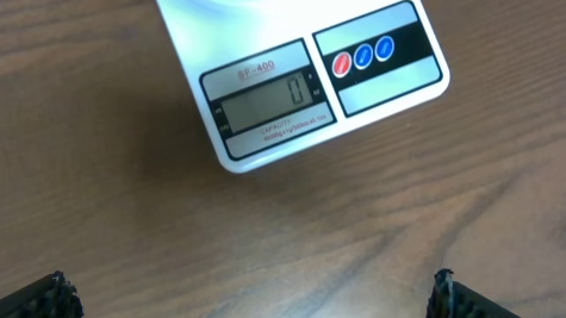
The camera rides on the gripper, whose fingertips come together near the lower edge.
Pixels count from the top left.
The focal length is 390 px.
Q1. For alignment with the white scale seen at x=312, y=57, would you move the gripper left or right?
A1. Should be right.

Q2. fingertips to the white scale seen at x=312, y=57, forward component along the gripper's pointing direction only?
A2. Around 16.6 centimetres to go.

